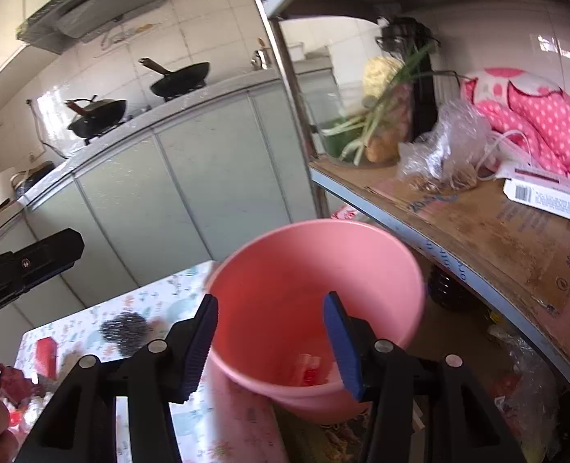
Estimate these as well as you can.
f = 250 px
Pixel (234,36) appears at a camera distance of 115.2 centimeters.
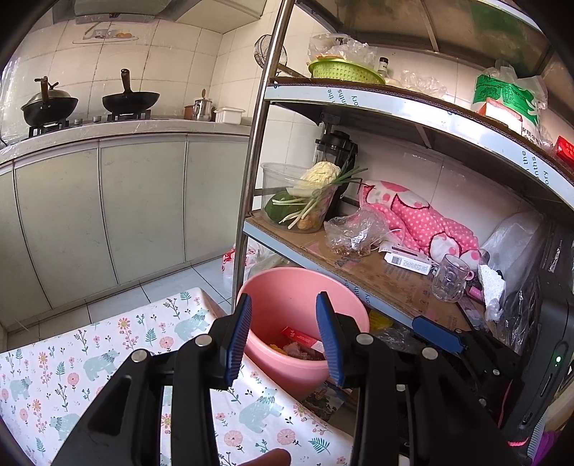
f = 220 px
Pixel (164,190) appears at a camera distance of 84.7 centimeters.
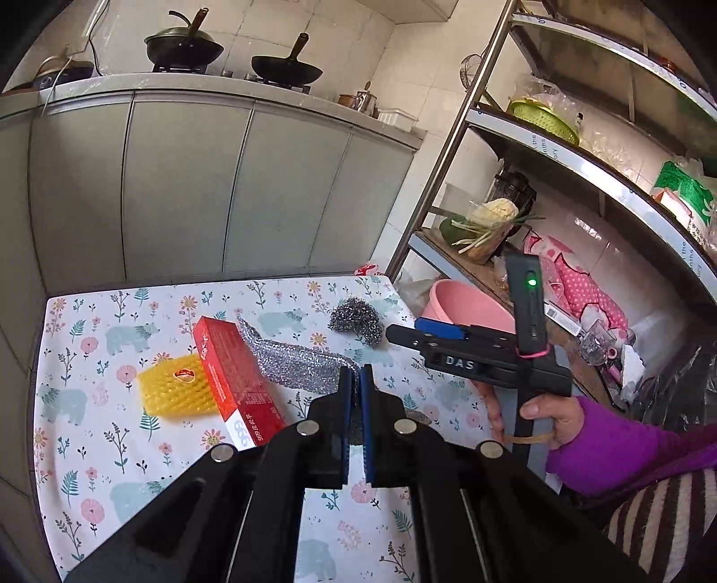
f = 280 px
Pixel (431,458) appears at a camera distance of 6.4 centimeters.
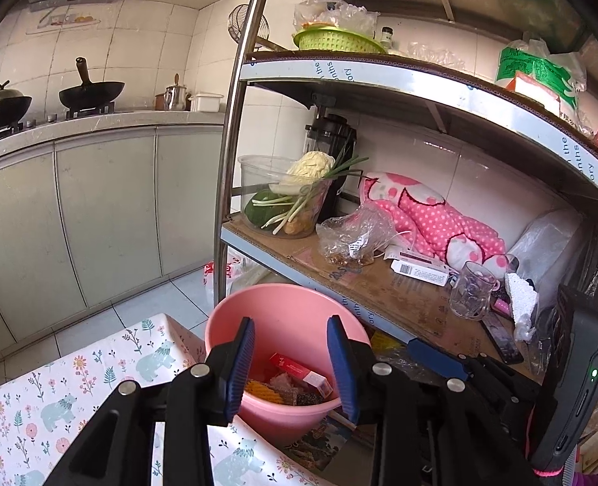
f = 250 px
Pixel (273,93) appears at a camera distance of 88.6 centimeters.
